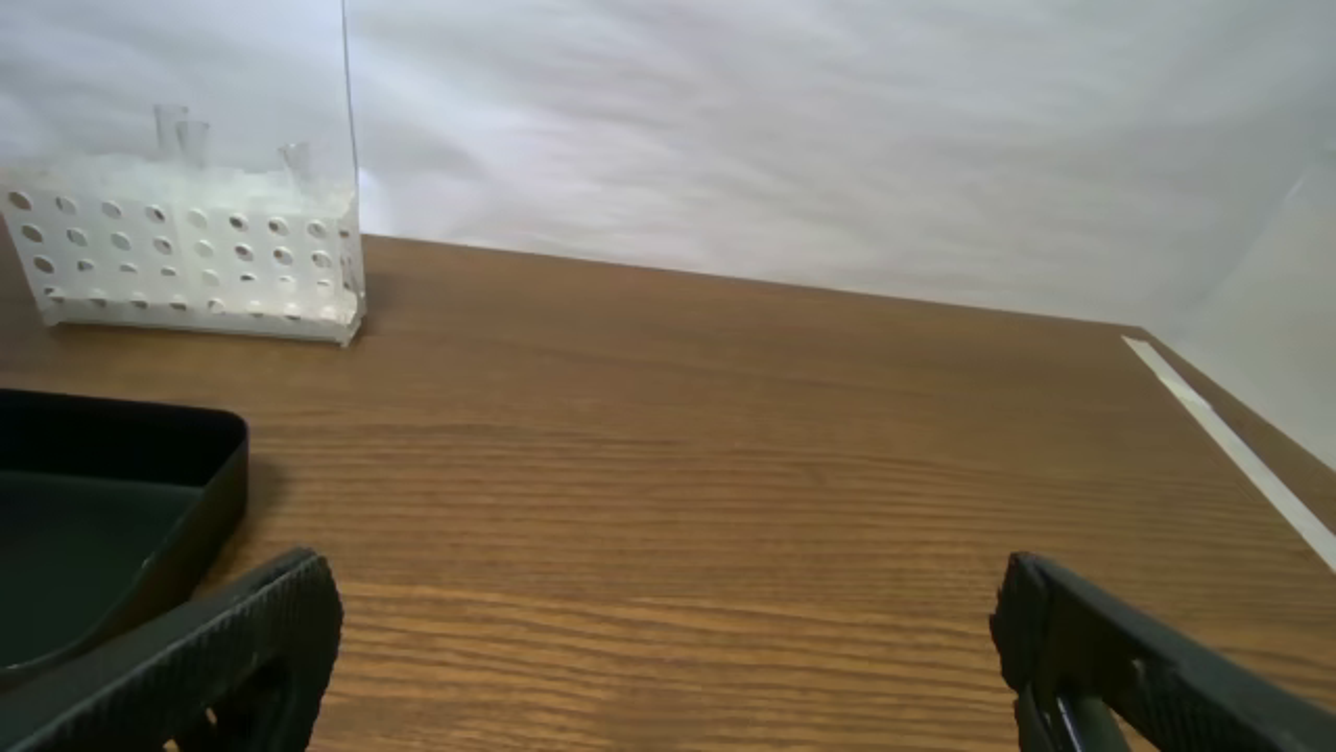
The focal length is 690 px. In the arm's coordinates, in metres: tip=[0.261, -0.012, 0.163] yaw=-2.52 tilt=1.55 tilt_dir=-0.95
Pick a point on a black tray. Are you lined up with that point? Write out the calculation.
Black tray: at (122, 471)
Where the gripper would land if lowered vertically: below the image
Gap right in the image ≈ -0.242 m
Gap up in the image ≈ 0.182 m
Image right, in the arm's axes = (cos(yaw), sin(yaw)) = (cos(-2.52), sin(-2.52)) = (-0.813, -0.582)
Image up, in the arm's axes = (-sin(yaw), cos(yaw)) = (0.582, -0.813)
Move = gap right · image right + gap up · image up = -0.242 · (-0.813, -0.582) + 0.182 · (0.582, -0.813) = (0.303, -0.007) m
Target = tip + move = (0.261, -0.012) + (0.303, -0.007) = (0.564, -0.019) m
Length of the move = √(0.303² + (-0.007)²) = 0.303 m
Lined up (within 0.02 m)? 0.303 ≥ 0.02, so no
